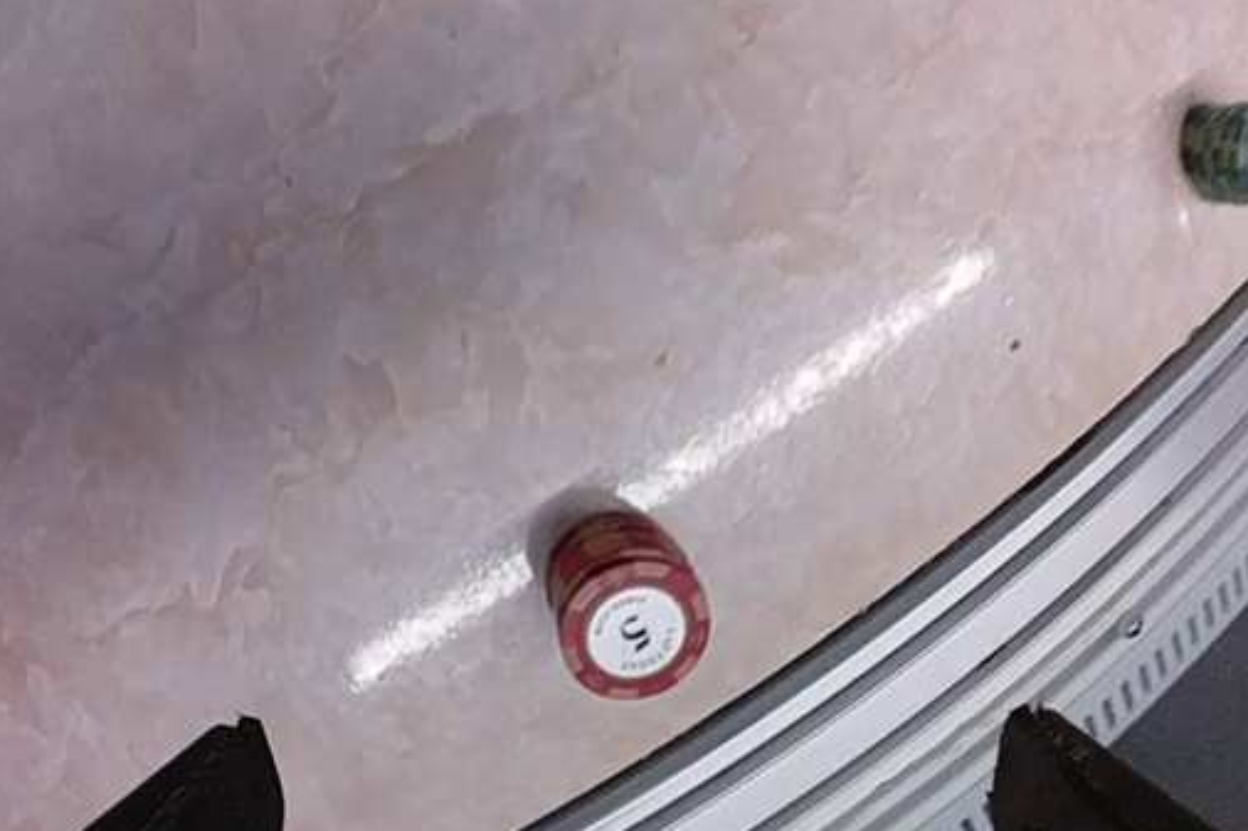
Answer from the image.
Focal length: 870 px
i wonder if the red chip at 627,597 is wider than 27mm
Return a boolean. true
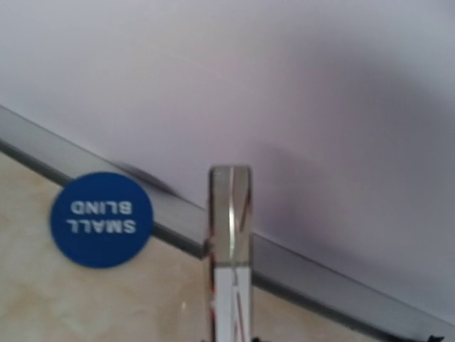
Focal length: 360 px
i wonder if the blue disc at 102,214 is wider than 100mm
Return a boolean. false
